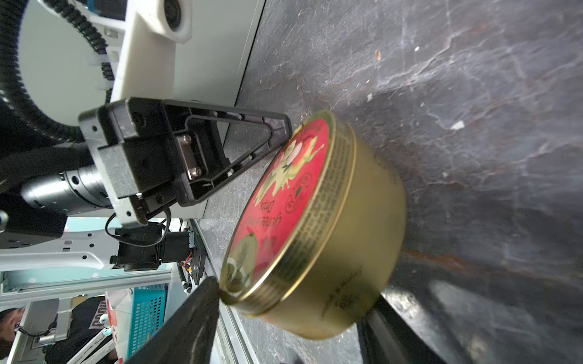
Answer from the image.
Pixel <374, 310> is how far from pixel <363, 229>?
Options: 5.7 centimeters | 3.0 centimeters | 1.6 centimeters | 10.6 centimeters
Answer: 3.0 centimeters
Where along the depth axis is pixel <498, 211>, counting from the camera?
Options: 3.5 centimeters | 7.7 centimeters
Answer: 7.7 centimeters
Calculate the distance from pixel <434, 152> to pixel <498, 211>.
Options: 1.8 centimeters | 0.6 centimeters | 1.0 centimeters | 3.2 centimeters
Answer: 3.2 centimeters
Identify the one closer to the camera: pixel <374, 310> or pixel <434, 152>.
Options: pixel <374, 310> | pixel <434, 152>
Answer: pixel <374, 310>
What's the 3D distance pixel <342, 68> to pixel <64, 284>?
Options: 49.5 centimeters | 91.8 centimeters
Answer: 91.8 centimeters
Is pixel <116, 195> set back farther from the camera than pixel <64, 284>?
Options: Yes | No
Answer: No
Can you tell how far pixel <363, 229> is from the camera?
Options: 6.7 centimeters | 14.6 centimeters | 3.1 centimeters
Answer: 6.7 centimeters
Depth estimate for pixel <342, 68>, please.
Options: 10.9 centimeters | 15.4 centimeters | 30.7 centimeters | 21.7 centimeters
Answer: 15.4 centimeters
